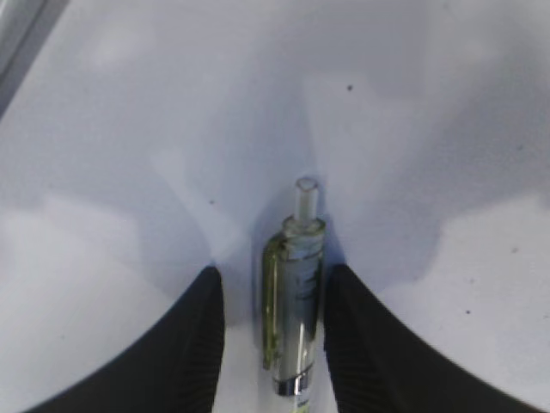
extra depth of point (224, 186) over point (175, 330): 0.023 metres.
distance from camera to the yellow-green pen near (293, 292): 0.109 metres.
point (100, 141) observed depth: 0.103 metres.
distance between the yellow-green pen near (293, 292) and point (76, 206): 0.060 metres.
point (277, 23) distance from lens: 0.093 metres.
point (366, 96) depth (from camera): 0.098 metres.
